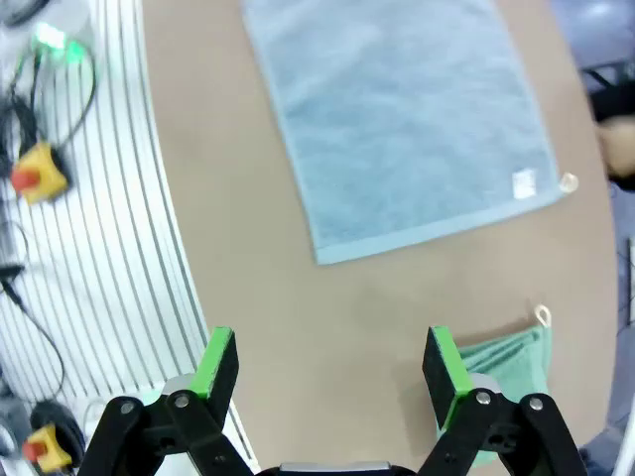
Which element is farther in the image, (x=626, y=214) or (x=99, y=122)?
(x=626, y=214)

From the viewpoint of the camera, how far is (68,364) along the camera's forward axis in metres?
0.510

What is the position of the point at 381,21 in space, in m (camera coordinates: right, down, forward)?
(0.076, -0.273, 0.378)

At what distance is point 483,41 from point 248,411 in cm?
55.8

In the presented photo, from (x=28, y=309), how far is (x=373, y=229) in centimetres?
61.5

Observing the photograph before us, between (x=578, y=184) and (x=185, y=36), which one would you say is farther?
(x=578, y=184)

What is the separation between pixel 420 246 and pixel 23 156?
0.633 meters

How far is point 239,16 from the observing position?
0.365 metres

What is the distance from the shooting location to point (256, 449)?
0.403 meters

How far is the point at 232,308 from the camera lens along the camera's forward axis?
386 millimetres

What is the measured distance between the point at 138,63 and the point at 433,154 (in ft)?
1.555

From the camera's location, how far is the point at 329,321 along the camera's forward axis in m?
0.396

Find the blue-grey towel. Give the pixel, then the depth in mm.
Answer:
[407,119], 387 mm

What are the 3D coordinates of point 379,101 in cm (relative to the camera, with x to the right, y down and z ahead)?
(6.8, -16.2, 38.3)

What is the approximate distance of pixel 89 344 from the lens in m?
0.510

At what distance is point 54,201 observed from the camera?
0.488 m

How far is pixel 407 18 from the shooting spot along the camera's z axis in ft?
1.246

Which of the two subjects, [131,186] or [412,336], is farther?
[131,186]
